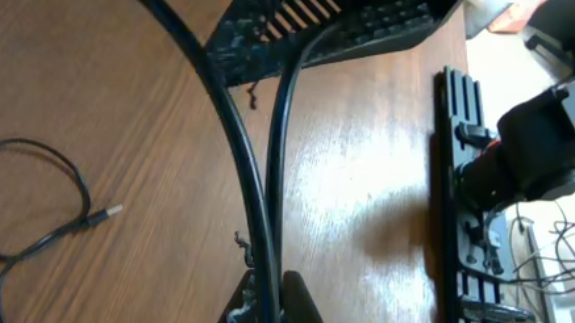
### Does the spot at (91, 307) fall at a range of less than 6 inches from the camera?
Nope.

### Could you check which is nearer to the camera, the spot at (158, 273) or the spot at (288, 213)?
spot at (158, 273)

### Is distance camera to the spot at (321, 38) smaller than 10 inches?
Yep.

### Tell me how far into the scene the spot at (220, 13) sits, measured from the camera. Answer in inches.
20.4

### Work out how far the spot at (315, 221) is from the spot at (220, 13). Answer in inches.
11.0

